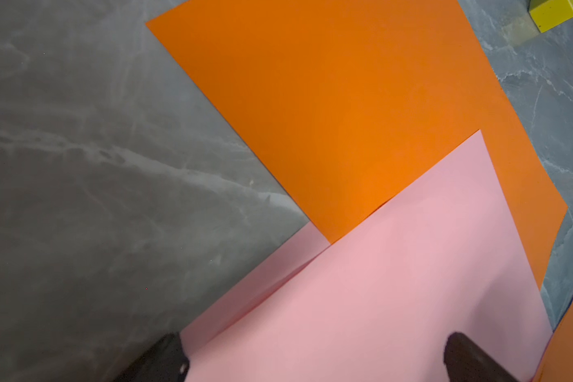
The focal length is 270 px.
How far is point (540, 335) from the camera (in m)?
0.227
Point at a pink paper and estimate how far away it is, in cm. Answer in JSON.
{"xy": [307, 244], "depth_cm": 12.8}
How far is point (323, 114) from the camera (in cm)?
14.0
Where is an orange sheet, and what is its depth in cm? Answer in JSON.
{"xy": [329, 48], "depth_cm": 14.7}
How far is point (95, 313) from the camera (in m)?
0.088
